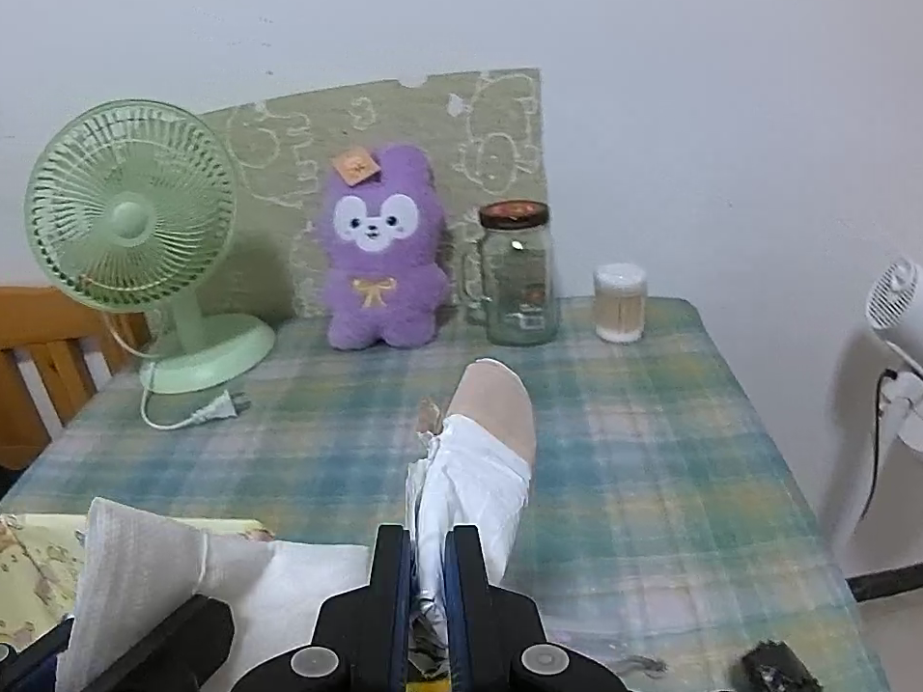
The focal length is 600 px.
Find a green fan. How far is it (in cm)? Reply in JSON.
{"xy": [129, 194], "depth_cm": 47.3}
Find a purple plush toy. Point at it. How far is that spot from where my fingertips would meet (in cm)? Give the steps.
Where the fingertips would meet: at (428, 559), depth ≈ 12.9 cm
Purple plush toy: at (381, 229), depth ≈ 60.3 cm
Forward = object depth - fingertip depth = 60.3 - 12.9 = 47.4 cm
Right of the fingertips ≈ -4.4 cm
Down from the fingertips ≈ -20.9 cm
Total distance = sqrt(forward^2 + right^2 + down^2) = sqrt(47.4^2 + (-4.4)^2 + (-20.9)^2) = 52.0 cm
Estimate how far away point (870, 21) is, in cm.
46.1
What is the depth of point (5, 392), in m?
0.850
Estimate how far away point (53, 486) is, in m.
0.494
